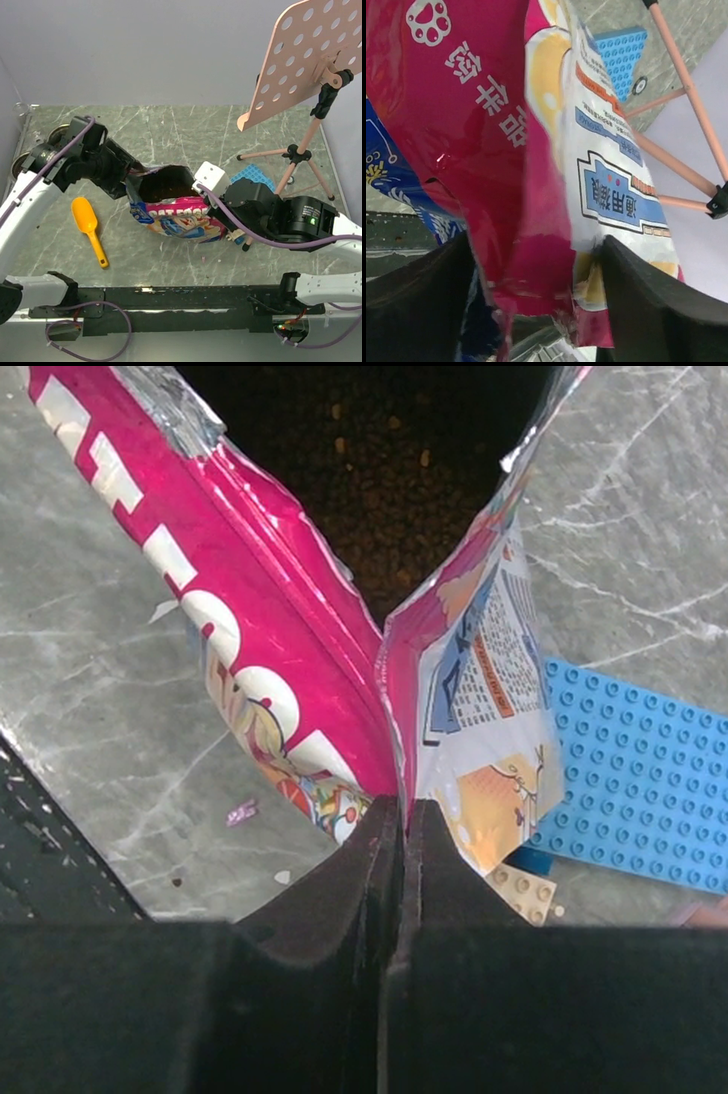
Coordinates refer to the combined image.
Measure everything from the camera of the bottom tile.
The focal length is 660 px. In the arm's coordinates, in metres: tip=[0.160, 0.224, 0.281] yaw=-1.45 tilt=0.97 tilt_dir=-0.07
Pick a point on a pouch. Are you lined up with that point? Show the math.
Pouch: at (231, 639)
Going straight down, the gripper lands at: (310, 788)
Error right in the image ≈ -0.039 m
Error up in the image ≈ 0.040 m
Image right, in the arm's axes = (cos(yaw), sin(yaw)) = (cos(-1.45), sin(-1.45)) = (0.121, -0.993)
Image up, in the arm's axes = (-sin(yaw), cos(yaw)) = (0.993, 0.121)
Move = error right × image right + error up × image up = -0.039 × (0.121, -0.993) + 0.040 × (0.993, 0.121) = (0.035, 0.044) m
New position = tip + move = (0.160, 0.224) + (0.035, 0.044) = (0.195, 0.268) m
Distance to move = √(0.035² + 0.044²) = 0.056 m
Lined up (within 0.02 m)? 0.056 ≥ 0.02, so no
